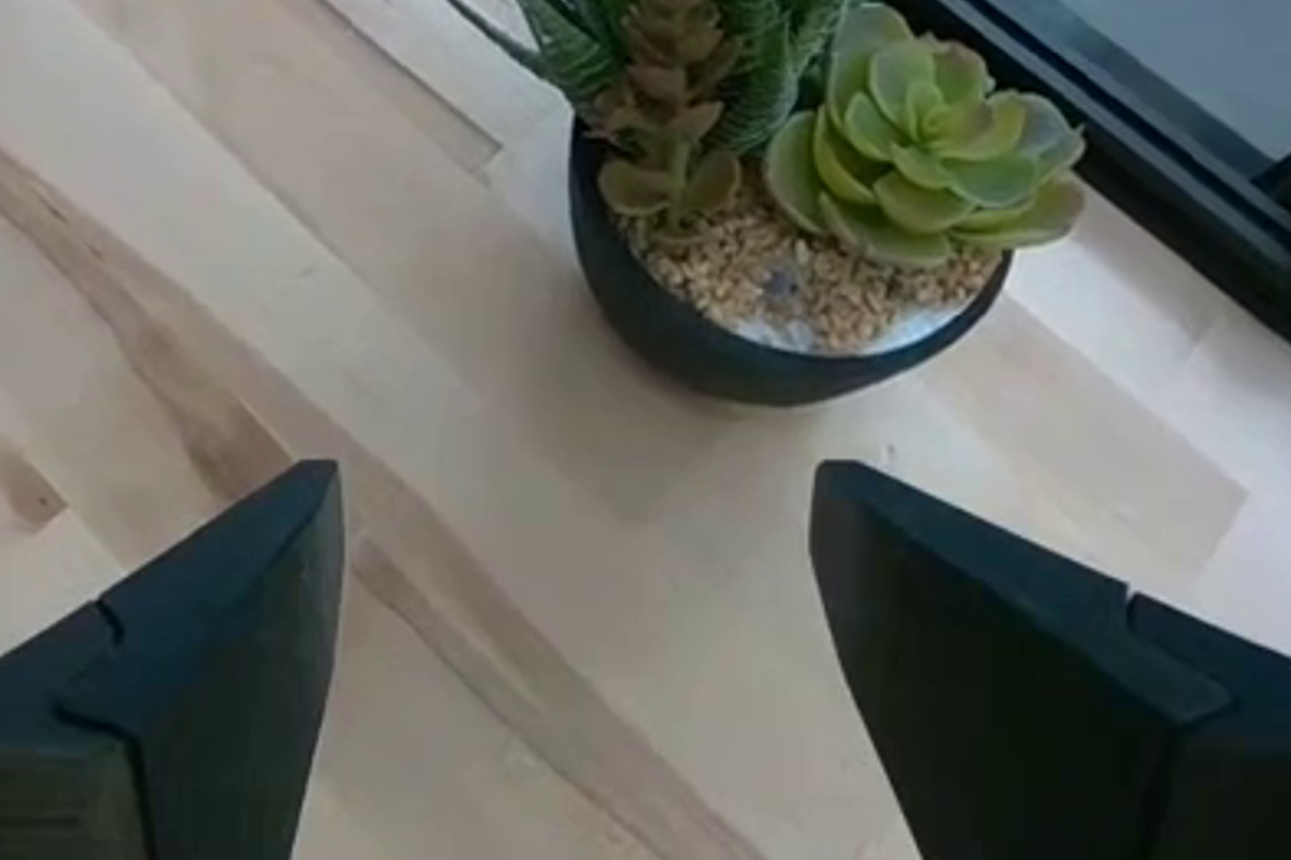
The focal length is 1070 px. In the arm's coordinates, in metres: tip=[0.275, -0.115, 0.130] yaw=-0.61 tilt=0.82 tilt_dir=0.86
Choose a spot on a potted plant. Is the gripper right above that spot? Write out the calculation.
Potted plant: pixel (793, 129)
Going straight down, the gripper lands at: (487, 696)
Gap right in the image: about 0.057 m
Gap up in the image: about 0.105 m
Image right, in the arm's axes = (cos(yaw), sin(yaw)) = (cos(-0.61), sin(-0.61)) = (0.820, -0.573)
Image up, in the arm's axes = (-sin(yaw), cos(yaw)) = (0.573, 0.820)
Move = gap right * image right + gap up * image up = 0.057 * (0.820, -0.573) + 0.105 * (0.573, 0.820) = (0.107, 0.053) m
Goal = tip + move = (0.275, -0.115) + (0.107, 0.053) = (0.382, -0.062) m
Distance to move = sqrt(0.107^2 + 0.053^2) = 0.119 m
Lined up (within 0.02 m)? 0.119 >= 0.02, so no
